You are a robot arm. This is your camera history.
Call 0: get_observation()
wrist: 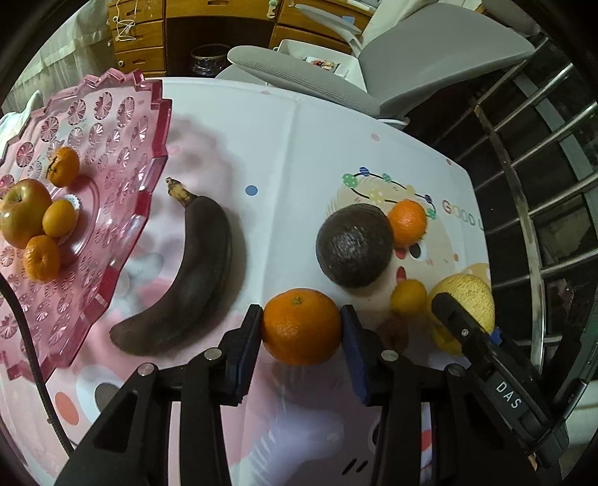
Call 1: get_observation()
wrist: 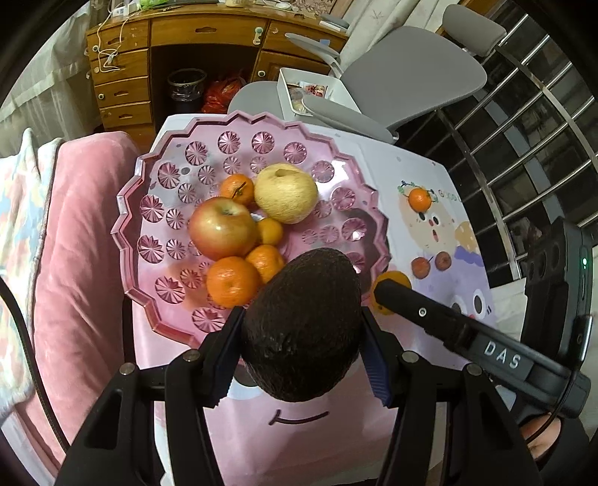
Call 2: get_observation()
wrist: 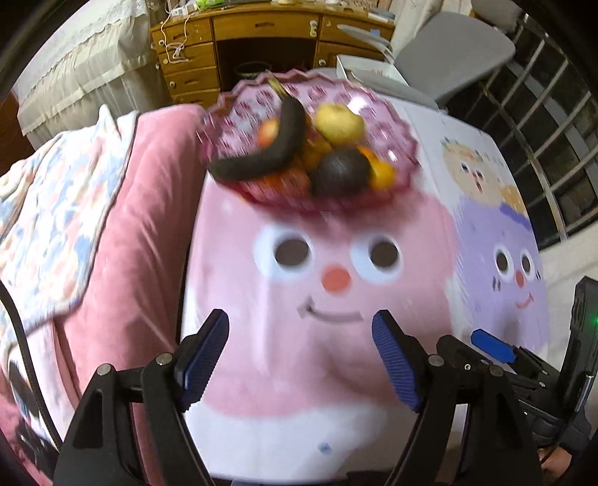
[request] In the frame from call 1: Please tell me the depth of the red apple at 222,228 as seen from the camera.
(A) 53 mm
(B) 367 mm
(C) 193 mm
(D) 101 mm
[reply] (C) 193 mm
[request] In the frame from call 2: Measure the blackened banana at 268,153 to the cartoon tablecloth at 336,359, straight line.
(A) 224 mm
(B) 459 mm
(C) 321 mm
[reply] (A) 224 mm
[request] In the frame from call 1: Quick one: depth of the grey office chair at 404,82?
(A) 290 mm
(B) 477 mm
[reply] (B) 477 mm
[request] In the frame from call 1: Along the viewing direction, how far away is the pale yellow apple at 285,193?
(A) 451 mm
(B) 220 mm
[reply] (B) 220 mm
